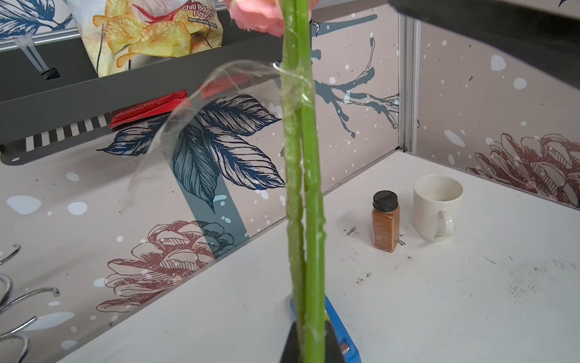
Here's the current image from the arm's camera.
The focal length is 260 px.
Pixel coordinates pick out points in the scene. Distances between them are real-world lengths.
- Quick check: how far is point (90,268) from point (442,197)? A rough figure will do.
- Estimated: 66 centimetres.
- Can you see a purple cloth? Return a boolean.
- False
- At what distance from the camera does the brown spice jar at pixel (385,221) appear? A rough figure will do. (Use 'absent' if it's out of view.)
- The camera is 45 centimetres from the brown spice jar at pixel (385,221).
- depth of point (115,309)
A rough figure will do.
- Its depth is about 54 centimetres.
